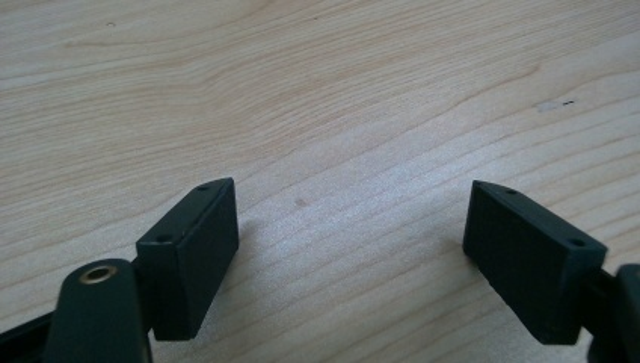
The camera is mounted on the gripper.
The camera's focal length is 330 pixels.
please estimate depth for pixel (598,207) 0.113 m
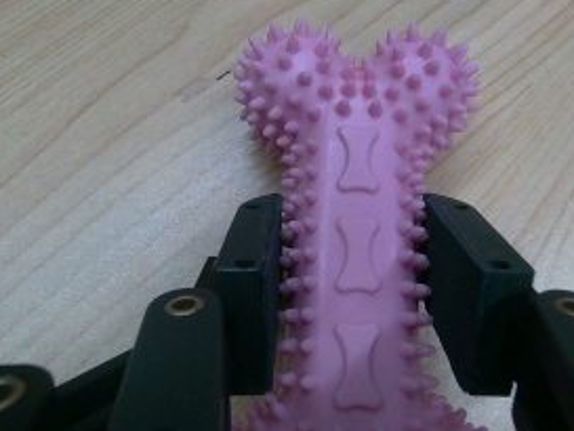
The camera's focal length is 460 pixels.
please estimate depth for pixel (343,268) 0.077 m
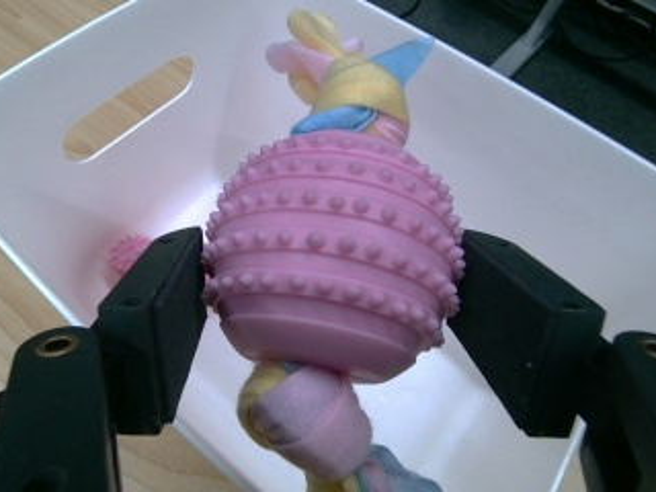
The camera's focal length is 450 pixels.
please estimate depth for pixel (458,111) 0.215 m
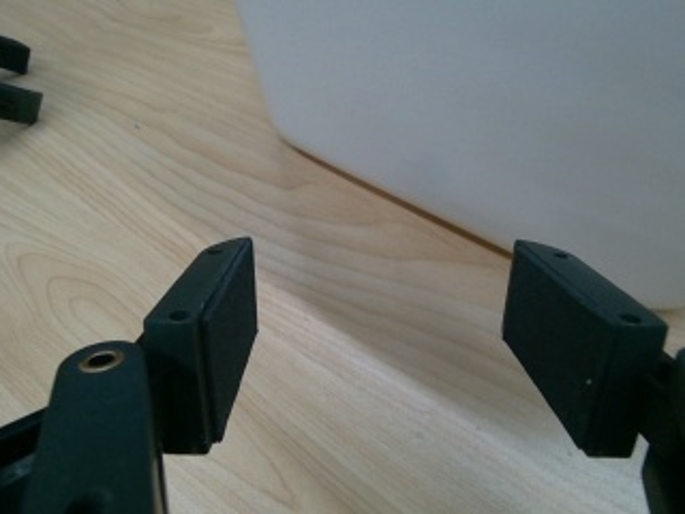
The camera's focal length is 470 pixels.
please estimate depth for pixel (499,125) 0.169 m
